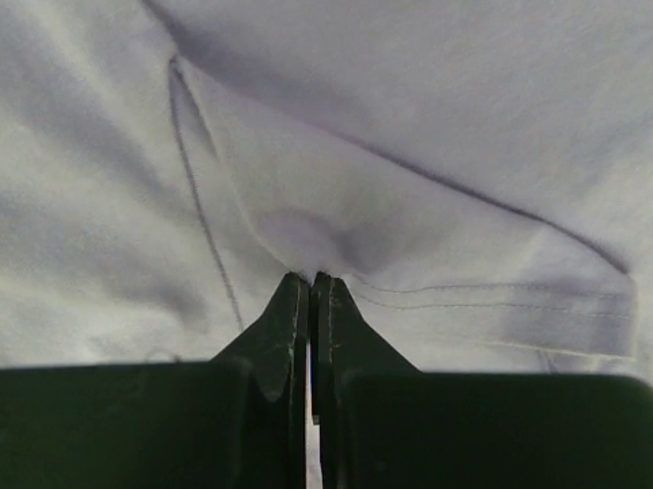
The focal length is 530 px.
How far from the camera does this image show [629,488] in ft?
0.099

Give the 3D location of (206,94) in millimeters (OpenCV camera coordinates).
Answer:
(-29, -36, 126)

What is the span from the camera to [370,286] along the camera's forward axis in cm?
16.7

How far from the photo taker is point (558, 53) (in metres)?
0.140

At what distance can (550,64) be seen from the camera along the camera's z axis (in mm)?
141

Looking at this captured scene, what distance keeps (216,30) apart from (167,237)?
5.6 cm

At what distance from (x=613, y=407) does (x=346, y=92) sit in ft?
0.376

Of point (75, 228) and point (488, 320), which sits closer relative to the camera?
point (75, 228)

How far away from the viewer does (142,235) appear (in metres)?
0.141

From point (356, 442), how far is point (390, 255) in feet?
0.429

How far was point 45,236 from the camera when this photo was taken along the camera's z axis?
0.441 ft

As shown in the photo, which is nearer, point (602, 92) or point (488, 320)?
point (602, 92)

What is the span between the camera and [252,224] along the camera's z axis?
0.476 ft

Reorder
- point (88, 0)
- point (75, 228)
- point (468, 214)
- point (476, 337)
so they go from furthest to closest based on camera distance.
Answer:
1. point (476, 337)
2. point (468, 214)
3. point (75, 228)
4. point (88, 0)

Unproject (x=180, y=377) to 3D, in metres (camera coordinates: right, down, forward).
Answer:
(-0.009, 0.009, 0.034)

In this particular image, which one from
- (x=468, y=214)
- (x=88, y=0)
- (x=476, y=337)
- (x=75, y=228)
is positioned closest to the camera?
(x=88, y=0)

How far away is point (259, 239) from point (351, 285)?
3.5 cm

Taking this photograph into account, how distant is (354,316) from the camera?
0.110 m

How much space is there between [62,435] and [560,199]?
0.165m

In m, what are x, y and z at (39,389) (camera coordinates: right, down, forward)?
(-0.018, 0.009, 0.034)

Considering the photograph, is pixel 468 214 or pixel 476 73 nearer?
pixel 476 73

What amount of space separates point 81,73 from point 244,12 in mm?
39

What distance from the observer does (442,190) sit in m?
0.154
